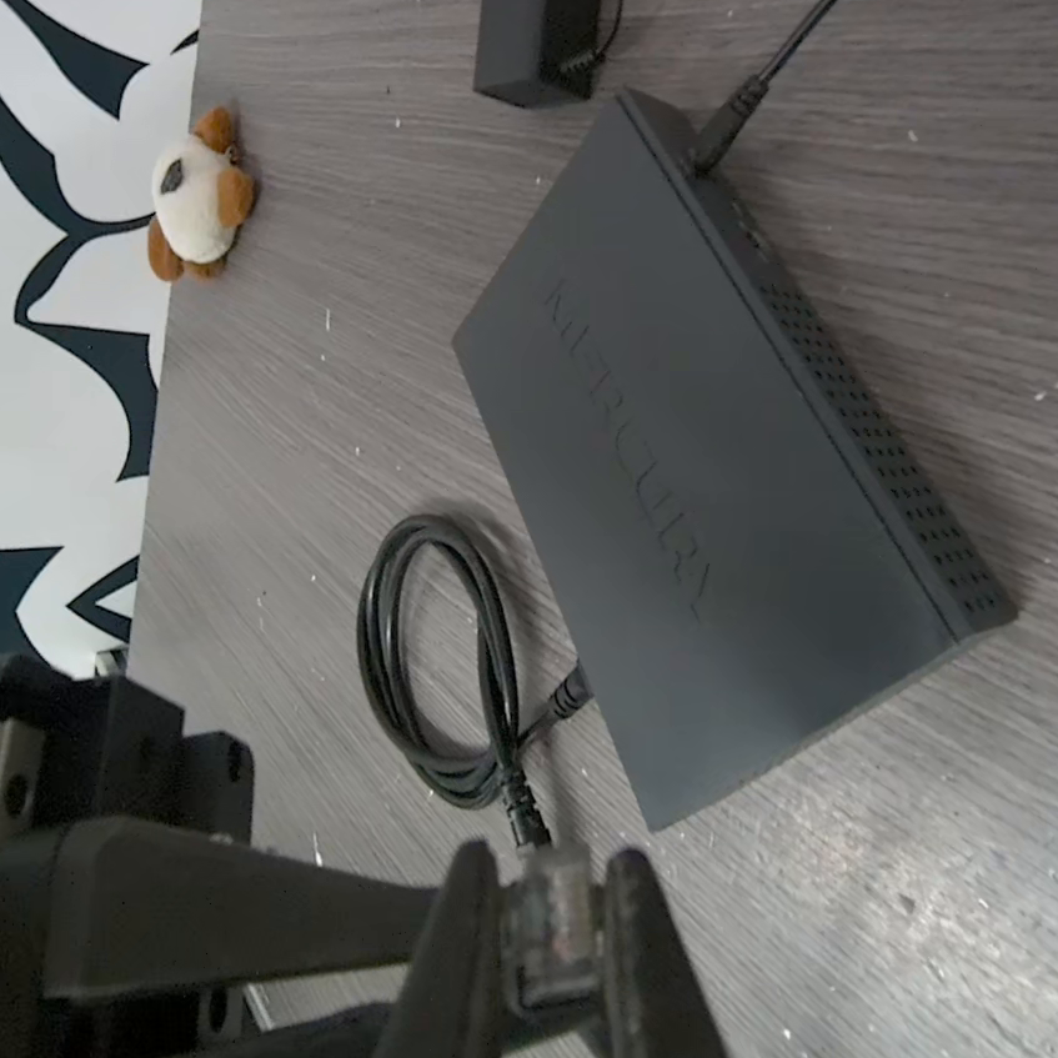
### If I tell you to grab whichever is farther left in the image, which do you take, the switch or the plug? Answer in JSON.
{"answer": "the plug"}

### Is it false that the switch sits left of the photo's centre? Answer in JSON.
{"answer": "yes"}

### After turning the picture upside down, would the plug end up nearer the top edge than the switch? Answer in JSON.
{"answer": "yes"}

